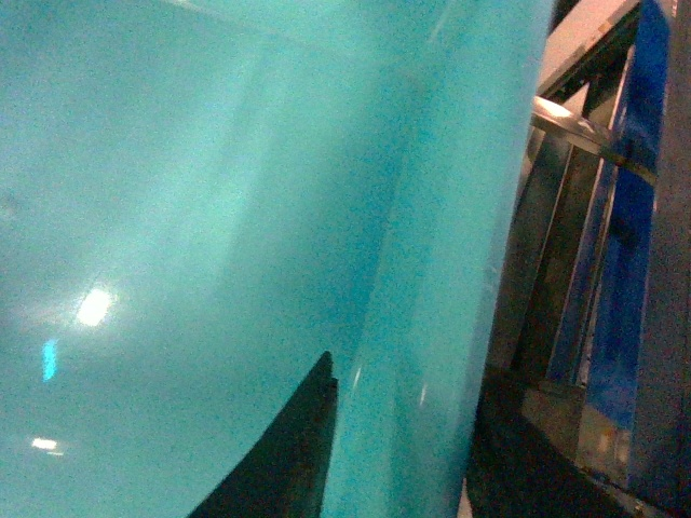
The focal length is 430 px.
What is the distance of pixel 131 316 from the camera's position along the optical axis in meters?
0.160

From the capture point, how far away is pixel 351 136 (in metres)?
0.179

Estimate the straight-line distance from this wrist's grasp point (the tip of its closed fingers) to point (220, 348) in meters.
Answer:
0.085

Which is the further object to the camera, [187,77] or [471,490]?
[187,77]

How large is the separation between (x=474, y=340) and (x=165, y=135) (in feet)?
0.508

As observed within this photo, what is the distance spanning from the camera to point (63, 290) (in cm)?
16.1

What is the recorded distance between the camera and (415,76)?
18.2 centimetres

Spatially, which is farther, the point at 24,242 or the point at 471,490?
the point at 24,242

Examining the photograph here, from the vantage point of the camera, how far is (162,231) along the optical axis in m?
0.167

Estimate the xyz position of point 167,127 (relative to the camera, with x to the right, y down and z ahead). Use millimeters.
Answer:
(-76, -57, 175)

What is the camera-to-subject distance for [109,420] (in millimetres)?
155

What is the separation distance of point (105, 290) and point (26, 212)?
47 mm

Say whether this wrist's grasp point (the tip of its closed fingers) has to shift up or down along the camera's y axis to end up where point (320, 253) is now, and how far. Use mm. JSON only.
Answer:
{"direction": "up", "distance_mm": 28}

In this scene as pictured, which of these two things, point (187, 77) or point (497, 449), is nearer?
point (497, 449)

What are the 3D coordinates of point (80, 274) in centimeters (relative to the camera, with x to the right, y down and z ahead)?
(-10.3, 0.3, 16.2)

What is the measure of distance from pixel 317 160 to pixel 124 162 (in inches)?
3.05

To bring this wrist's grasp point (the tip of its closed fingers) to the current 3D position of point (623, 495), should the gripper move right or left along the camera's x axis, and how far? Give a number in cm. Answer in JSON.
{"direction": "right", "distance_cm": 11.9}

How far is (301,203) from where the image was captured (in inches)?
6.83

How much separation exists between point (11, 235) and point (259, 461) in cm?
15.7

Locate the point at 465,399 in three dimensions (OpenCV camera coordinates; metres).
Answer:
(0.020, 0.025, 0.080)

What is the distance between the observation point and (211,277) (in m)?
0.166

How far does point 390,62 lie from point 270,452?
165mm

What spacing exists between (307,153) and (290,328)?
0.071 m

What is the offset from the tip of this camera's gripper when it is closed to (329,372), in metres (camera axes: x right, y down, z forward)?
(-0.014, -0.002, -0.016)

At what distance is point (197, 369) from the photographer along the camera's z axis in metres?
0.159
